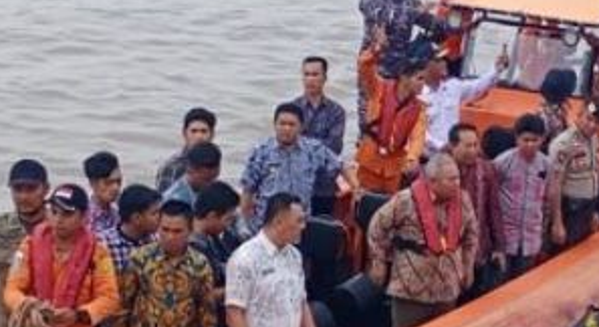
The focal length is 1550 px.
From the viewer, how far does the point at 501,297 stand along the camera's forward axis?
7.52m

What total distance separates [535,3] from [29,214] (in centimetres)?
422

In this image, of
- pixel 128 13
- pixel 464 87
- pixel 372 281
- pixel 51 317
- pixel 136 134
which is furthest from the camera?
pixel 128 13

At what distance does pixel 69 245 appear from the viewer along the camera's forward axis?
5.82 metres

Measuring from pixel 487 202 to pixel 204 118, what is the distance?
4.81 ft

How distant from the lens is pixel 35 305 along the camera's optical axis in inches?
224

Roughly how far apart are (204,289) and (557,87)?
2.79 m

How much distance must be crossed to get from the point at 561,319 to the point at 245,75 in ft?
23.9

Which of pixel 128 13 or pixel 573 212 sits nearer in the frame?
pixel 573 212

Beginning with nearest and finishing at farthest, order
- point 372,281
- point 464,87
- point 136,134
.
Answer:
1. point 372,281
2. point 464,87
3. point 136,134

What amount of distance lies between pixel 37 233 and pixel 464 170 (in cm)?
232

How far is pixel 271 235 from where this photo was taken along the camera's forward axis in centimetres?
608

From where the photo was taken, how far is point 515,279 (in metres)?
7.86

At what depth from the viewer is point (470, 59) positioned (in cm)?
972

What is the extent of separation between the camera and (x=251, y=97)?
1377 centimetres

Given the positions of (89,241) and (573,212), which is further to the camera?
(573,212)

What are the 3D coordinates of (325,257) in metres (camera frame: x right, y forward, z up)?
(0.12, 7.34, -0.44)

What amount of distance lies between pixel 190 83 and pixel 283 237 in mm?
8091

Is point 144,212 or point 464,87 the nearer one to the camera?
point 144,212

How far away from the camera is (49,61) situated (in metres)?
14.4

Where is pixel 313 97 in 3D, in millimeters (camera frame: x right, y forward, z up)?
(73, 7934, 332)

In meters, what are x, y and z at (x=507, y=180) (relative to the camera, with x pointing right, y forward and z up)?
(1.03, 7.64, -0.08)

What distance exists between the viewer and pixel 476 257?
303 inches
